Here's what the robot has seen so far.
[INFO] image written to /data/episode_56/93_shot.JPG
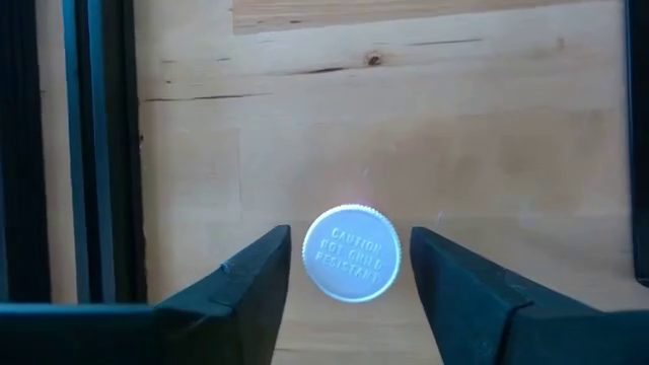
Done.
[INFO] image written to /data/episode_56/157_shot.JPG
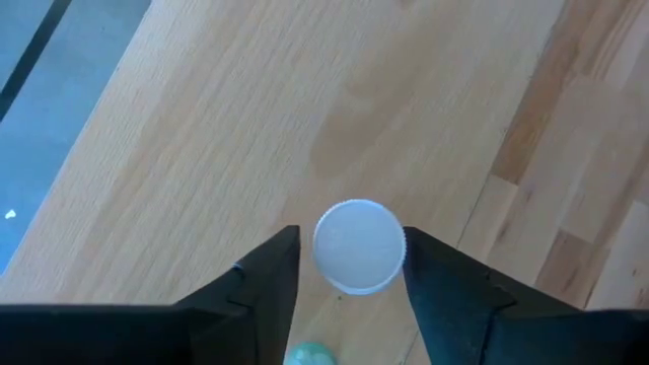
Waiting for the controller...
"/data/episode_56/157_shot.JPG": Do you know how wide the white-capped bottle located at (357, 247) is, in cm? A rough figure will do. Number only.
3
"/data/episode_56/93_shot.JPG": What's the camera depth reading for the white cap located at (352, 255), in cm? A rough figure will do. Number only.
9
